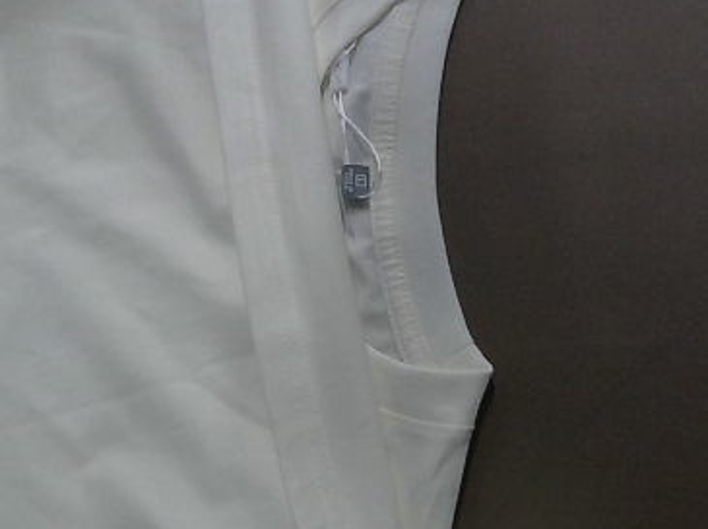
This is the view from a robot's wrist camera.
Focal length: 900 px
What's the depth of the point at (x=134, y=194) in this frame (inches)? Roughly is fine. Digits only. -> 16
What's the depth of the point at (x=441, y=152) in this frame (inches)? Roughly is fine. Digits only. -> 14
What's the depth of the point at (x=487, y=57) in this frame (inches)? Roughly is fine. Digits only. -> 14
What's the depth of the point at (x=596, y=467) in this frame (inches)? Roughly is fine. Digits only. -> 12
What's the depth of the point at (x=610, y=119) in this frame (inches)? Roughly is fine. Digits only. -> 13
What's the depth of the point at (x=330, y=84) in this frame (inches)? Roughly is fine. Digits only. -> 15
